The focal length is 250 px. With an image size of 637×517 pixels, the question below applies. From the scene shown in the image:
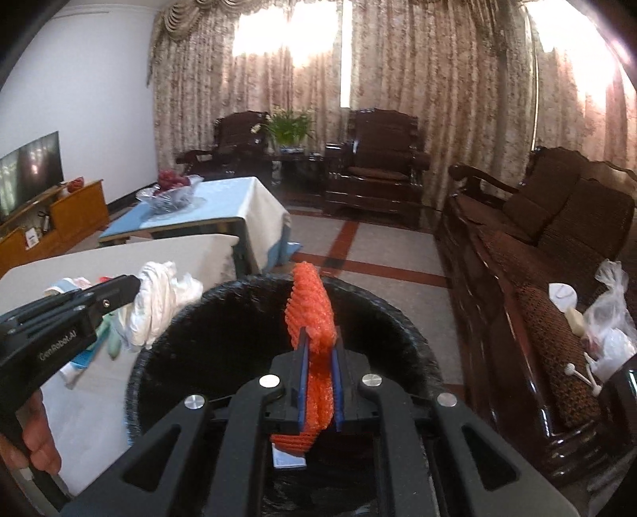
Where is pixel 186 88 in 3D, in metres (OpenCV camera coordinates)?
(-1.912, -2.634, 2.394)

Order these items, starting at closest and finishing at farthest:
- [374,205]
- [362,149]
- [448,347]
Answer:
[448,347], [374,205], [362,149]

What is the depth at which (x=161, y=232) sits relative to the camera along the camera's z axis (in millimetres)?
648

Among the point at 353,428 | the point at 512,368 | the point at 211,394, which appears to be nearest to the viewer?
the point at 353,428

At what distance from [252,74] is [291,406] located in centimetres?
328.8

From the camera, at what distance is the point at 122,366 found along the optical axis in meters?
0.231

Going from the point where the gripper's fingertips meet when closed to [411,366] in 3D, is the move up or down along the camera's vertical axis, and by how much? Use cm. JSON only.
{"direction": "down", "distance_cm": 6.9}

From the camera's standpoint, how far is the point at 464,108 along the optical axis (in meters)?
1.788

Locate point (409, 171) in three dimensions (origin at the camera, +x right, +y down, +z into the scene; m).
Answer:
(0.847, -0.944, 2.060)

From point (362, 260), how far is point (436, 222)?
1117 mm

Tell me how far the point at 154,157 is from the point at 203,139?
1.165 metres

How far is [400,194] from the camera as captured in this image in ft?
5.859

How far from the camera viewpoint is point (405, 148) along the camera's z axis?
2058mm

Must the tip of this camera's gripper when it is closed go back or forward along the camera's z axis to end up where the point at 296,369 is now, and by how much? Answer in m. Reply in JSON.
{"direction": "back", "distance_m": 0.042}

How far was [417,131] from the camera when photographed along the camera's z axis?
2.008 meters

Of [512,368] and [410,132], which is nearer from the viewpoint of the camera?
[512,368]

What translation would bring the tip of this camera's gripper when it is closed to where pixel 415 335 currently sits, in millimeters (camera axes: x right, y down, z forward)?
(111, 39, 134)

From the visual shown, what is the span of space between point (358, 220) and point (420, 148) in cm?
109.9

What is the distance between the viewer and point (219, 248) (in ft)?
1.771

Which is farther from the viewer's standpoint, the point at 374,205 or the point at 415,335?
the point at 374,205

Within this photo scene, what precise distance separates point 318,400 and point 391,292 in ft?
3.754

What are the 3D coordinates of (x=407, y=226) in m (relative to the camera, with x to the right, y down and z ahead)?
(0.730, -0.376, 1.918)

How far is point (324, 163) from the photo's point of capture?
2.028m

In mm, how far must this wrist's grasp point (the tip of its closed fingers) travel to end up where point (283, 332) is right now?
253

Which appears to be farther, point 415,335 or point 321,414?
point 415,335

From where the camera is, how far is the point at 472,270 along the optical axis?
892 millimetres

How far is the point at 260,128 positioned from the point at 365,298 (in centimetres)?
239.6
